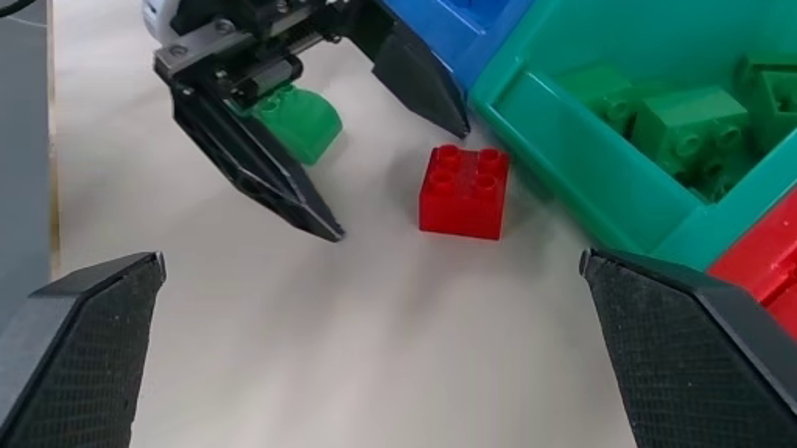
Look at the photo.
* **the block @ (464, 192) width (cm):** 3.0
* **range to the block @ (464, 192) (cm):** 22.9
